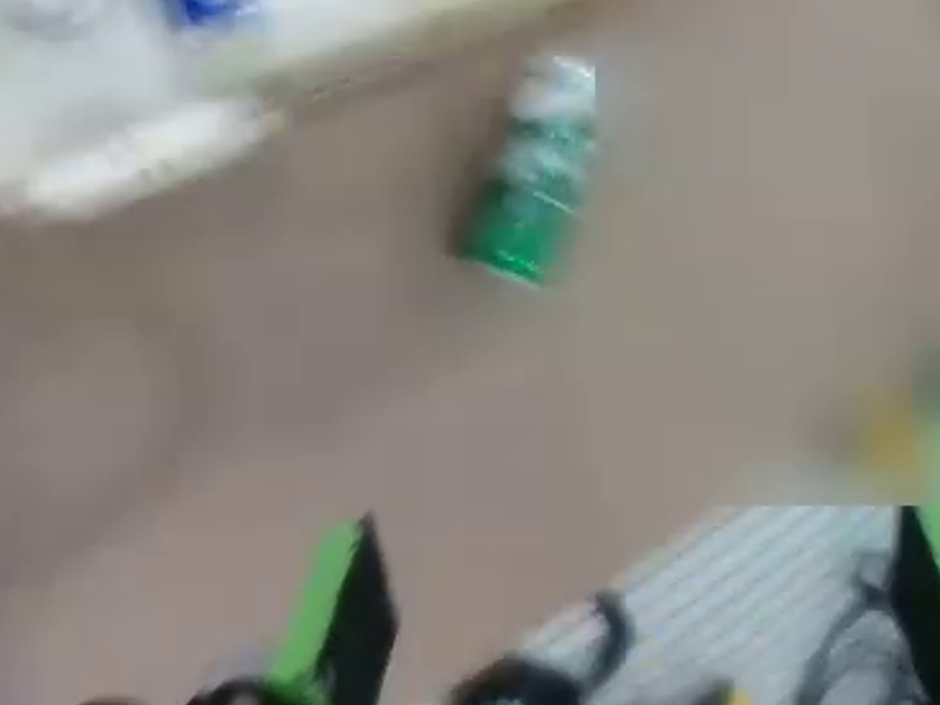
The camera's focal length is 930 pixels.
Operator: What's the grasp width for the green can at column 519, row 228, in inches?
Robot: I'd estimate 2 in.
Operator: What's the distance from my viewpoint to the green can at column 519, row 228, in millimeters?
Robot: About 518 mm from the camera.
